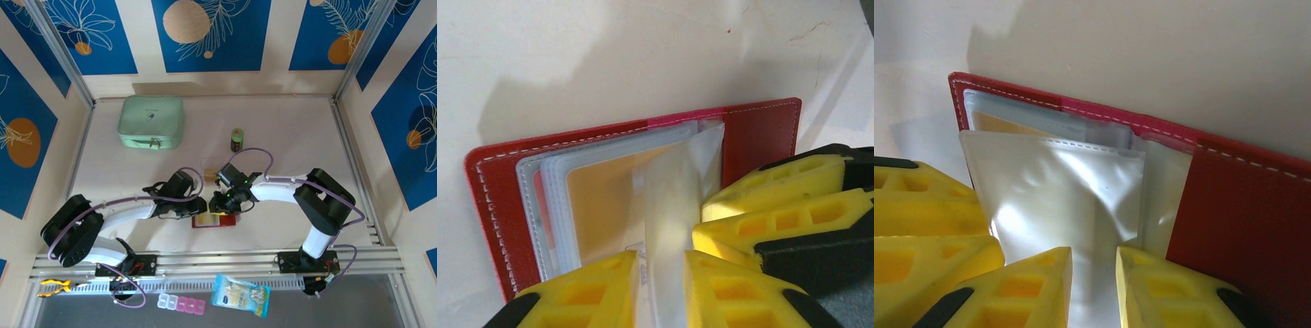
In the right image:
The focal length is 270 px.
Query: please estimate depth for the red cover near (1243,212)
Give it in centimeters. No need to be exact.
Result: 6
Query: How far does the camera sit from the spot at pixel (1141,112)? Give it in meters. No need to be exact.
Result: 0.07
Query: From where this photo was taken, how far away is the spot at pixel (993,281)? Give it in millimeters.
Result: 67
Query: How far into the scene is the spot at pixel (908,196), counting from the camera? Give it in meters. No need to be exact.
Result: 0.09
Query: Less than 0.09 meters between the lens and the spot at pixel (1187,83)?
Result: Yes.
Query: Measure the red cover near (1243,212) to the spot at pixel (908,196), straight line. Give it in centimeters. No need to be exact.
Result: 10
